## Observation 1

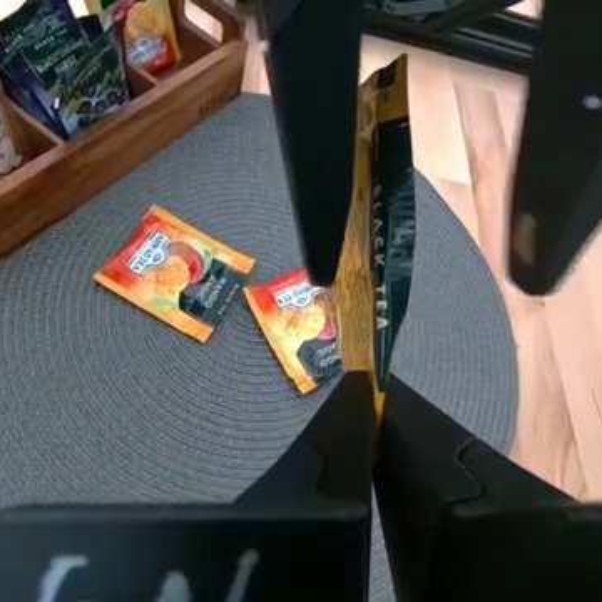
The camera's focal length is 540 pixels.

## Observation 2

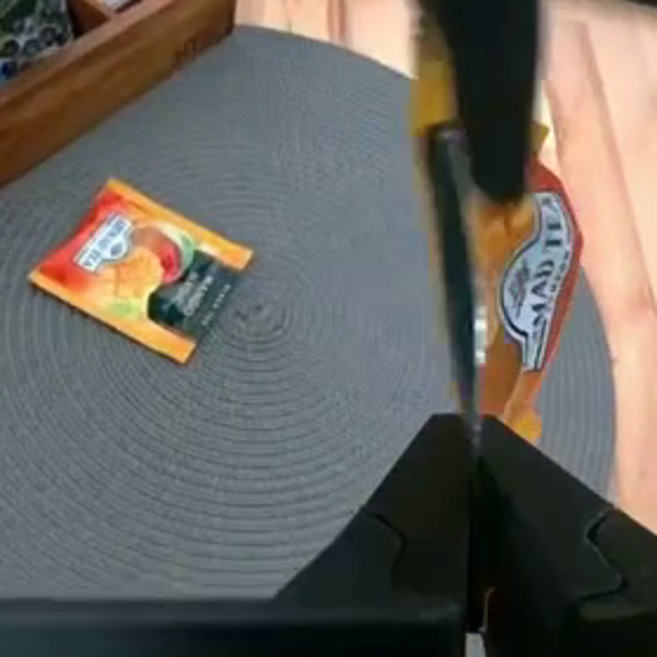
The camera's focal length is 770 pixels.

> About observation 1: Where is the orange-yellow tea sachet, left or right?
left
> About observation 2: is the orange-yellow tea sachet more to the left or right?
left
